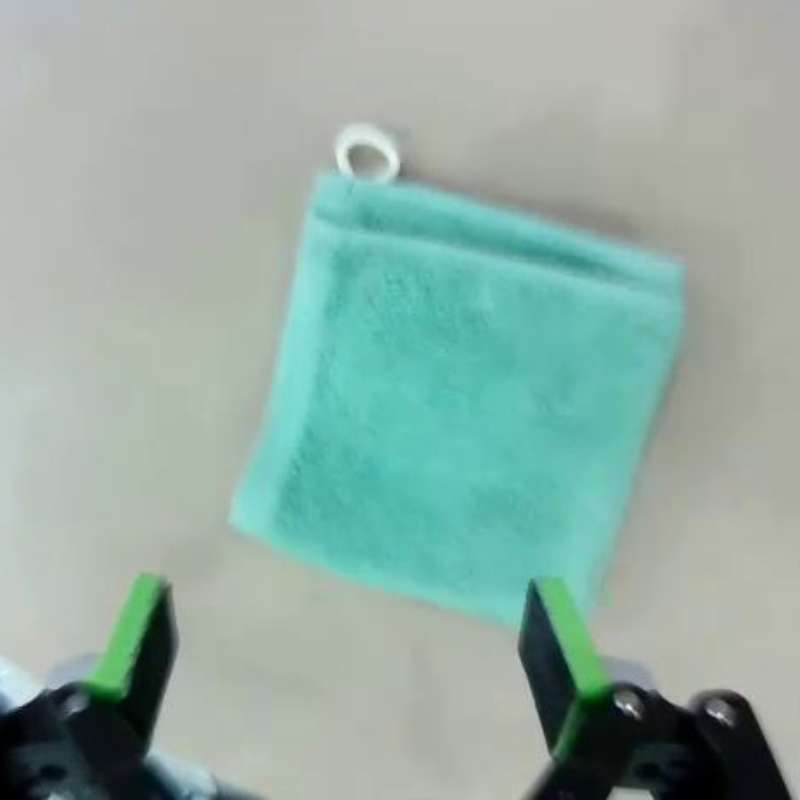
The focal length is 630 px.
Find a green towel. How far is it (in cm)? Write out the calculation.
Pixel: (477, 359)
Edge pixels: (281, 352), (639, 454)
Size in pixels = √((639 − 281)² + (454 − 352)²) = 372 px
Physical size ≈ 16.3 cm
Depth = focal length × physical size / size in pixels = 630 × 16.3 / 372 = 27.6 cm
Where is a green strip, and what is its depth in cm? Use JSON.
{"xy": [109, 683], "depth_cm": 9.4}
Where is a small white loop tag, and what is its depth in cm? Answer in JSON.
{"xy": [357, 137], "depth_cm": 26.2}
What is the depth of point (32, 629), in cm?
46.9
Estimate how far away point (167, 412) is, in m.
0.34
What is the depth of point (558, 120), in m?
0.23
